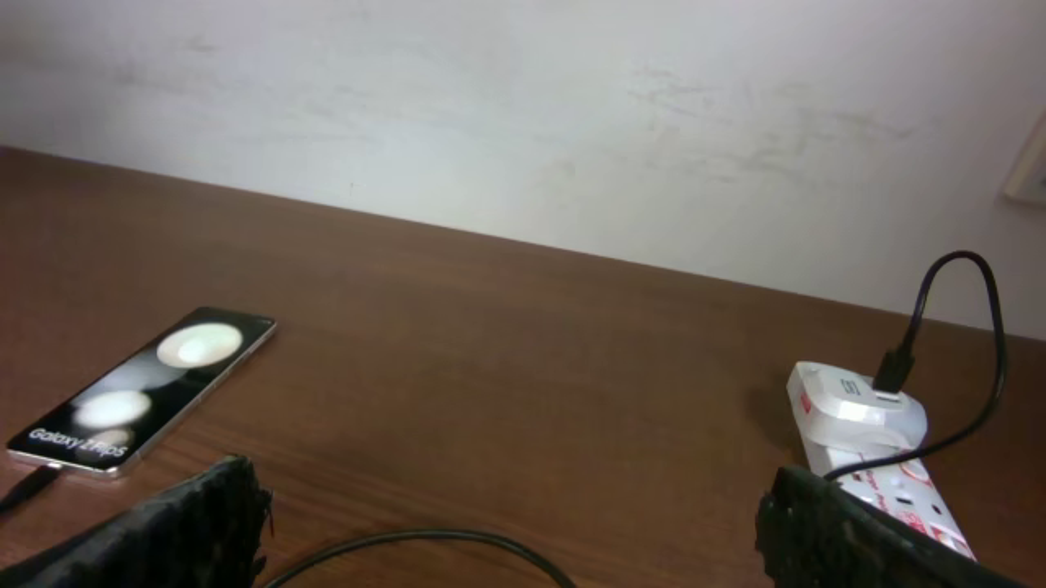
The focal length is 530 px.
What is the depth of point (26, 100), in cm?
71.4
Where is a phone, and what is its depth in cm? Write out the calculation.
Position in the image: (103, 427)
Edge pixels: (54, 465), (264, 316)
Size in the image = √((264 − 54)² + (465 − 316)²) = 257 px
Actual size ≈ 16.8 cm
Depth = focal length × actual size / size in the image = 530 × 16.8 / 257 = 34.6 cm
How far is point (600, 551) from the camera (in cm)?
28.2
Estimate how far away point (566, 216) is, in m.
0.620
